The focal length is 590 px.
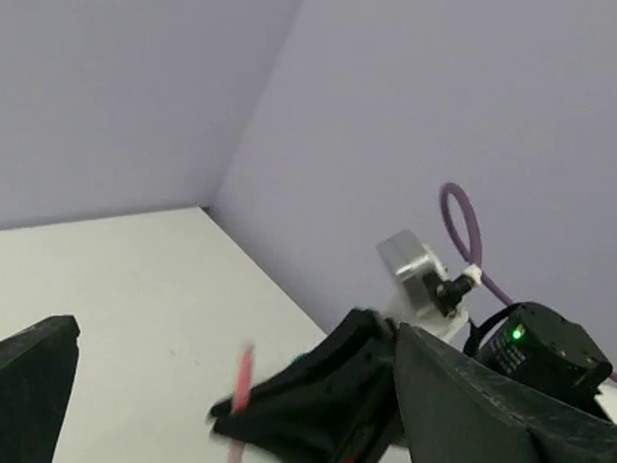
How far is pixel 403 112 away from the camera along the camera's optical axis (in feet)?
2.980

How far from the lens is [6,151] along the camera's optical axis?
0.757 metres

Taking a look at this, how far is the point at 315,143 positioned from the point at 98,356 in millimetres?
508

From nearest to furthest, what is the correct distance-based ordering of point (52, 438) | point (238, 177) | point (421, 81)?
point (52, 438) < point (421, 81) < point (238, 177)

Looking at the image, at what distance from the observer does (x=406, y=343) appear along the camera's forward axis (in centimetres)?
13.9

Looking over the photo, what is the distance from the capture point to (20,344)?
4.50 inches

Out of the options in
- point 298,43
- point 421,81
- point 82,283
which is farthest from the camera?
point 298,43

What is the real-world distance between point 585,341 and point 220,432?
0.242m

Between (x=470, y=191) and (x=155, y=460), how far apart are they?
22.05 inches

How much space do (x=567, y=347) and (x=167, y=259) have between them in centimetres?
70.3

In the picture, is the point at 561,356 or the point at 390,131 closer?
the point at 561,356

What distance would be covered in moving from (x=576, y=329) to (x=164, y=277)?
2.137 ft

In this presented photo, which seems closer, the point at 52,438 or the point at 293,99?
the point at 52,438

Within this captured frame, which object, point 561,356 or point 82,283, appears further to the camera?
point 82,283

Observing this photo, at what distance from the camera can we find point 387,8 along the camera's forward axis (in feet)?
2.972

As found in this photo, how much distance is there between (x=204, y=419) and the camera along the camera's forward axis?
71.4 centimetres

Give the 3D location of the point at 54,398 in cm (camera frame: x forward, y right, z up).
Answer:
(12.8, -5.9, -3.9)

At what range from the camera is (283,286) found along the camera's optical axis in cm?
108.6

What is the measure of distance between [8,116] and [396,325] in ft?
1.953

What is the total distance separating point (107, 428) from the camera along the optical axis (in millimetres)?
638

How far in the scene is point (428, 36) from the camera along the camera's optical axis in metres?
0.872

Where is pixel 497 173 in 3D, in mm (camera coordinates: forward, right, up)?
(837, 259, 79)

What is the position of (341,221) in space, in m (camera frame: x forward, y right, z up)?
(0.996, 0.053, 0.016)
